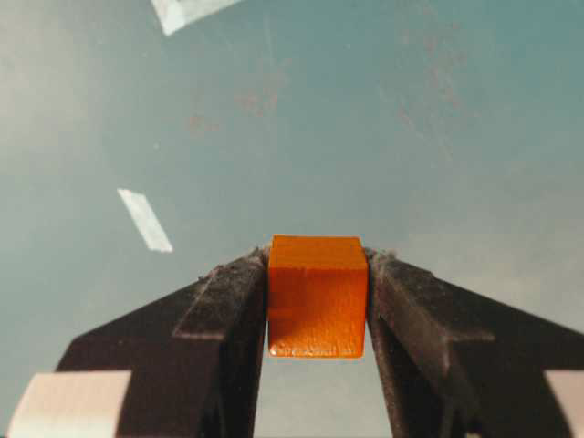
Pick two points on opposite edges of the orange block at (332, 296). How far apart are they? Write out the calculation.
True size ~ 2.1 cm
Endpoints: (268, 295), (368, 297)
Apparent size = sqrt((368 - 268)**2 + (297 - 295)**2) = 100 px
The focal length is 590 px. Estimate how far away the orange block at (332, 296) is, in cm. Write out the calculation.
Depth = focal length * true size / apparent size = 590 * 2.1 / 100 = 12.4 cm
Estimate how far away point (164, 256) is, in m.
0.282
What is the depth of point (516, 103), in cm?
25.8
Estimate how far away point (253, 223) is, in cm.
27.7
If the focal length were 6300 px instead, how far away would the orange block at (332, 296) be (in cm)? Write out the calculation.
Depth = focal length * true size / apparent size = 6300 * 2.1 / 100 = 132.3 cm
